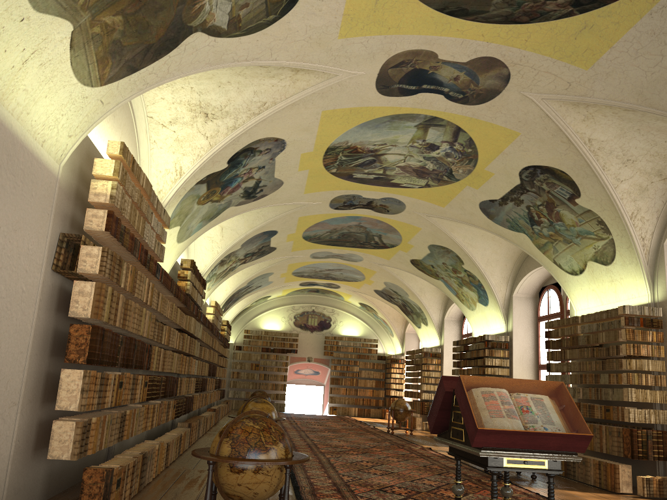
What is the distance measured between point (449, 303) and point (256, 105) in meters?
18.5

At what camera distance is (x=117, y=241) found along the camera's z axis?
8001 millimetres

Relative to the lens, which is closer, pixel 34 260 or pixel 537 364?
pixel 34 260

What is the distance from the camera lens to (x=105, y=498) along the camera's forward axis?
6.84m

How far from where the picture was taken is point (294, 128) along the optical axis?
40.0ft

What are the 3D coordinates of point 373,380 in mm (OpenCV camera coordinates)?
(2501, 7434, 36063)

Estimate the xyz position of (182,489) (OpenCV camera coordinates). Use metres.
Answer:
(-2.39, 3.62, 9.16)

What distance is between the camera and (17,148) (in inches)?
232

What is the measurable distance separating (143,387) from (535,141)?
9.27 metres

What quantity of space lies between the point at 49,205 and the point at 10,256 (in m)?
1.10

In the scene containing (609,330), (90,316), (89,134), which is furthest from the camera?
(609,330)

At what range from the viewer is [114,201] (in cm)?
757

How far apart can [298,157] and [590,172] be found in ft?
21.5

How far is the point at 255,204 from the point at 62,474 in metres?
9.35

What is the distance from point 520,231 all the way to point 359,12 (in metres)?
9.39

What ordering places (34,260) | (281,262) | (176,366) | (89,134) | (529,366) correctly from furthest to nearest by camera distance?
(281,262)
(529,366)
(176,366)
(89,134)
(34,260)

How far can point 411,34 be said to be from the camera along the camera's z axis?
9.42 metres

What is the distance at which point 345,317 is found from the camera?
37473 millimetres

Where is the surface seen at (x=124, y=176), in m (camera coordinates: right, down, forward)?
(-2.88, -1.17, 7.94)

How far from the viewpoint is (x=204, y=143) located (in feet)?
37.1

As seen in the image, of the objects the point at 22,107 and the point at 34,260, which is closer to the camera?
the point at 22,107

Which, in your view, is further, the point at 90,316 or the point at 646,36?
the point at 646,36

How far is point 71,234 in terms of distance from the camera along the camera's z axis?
7530mm
